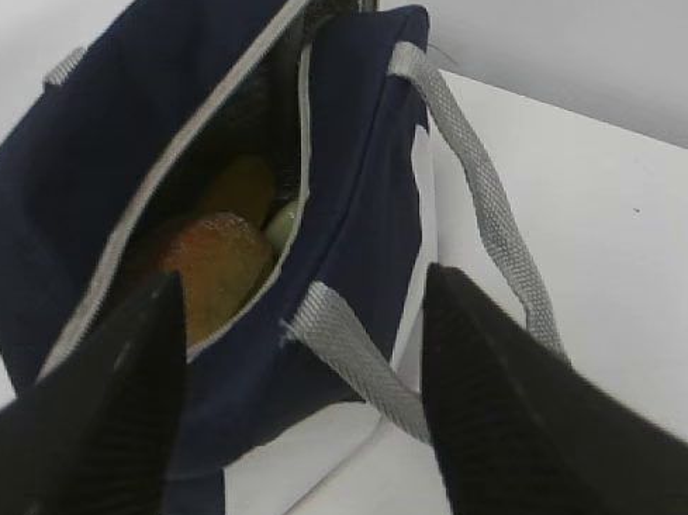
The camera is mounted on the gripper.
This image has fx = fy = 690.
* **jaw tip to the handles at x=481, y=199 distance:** 176 millimetres
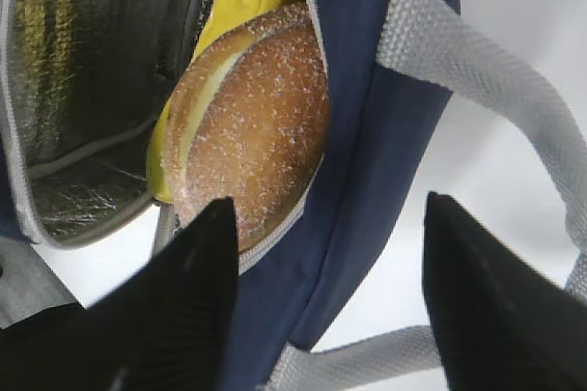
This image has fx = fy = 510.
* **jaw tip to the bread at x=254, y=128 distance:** 57 millimetres
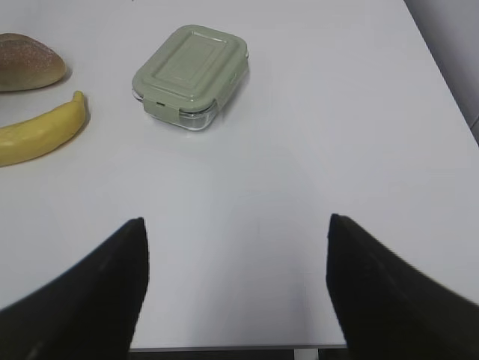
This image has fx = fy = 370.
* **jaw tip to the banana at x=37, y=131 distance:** 359 millimetres
